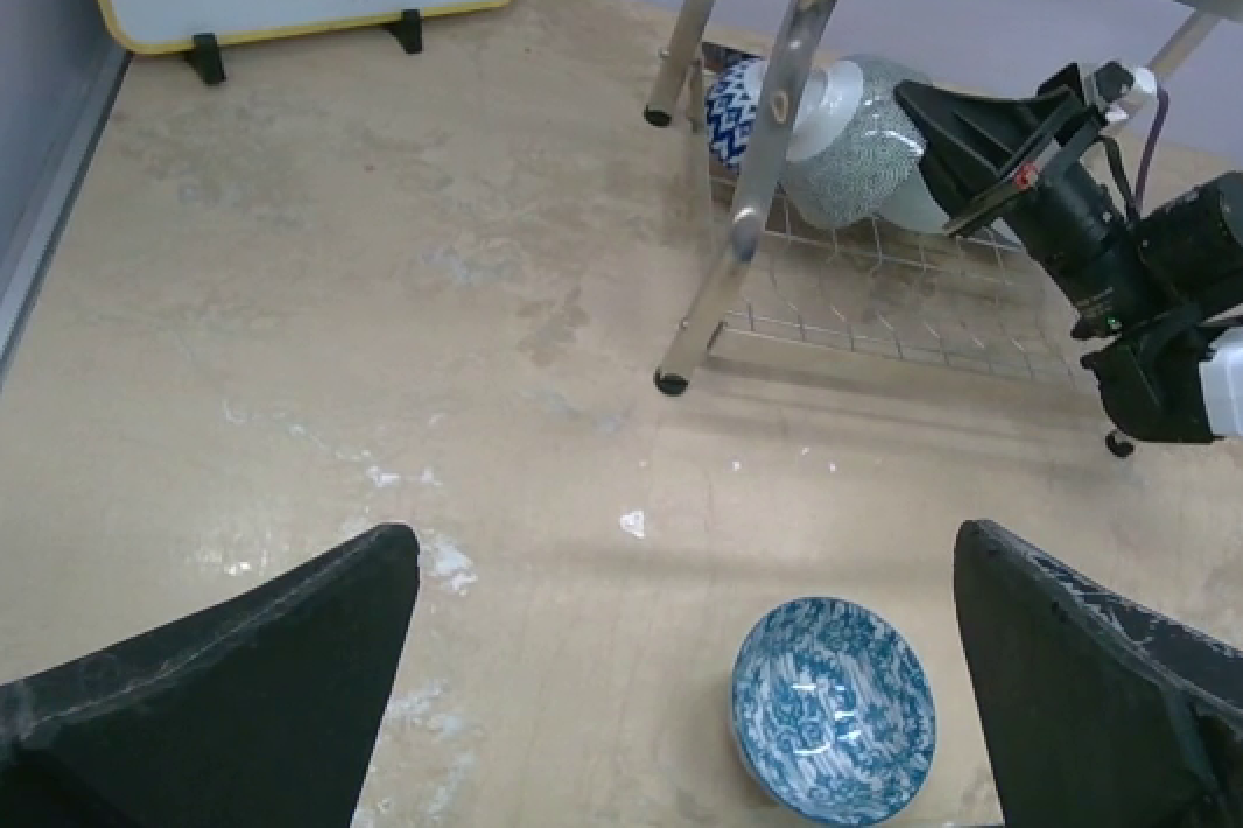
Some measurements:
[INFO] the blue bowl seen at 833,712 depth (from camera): 52.0 centimeters
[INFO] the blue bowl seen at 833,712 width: 11.0 centimeters
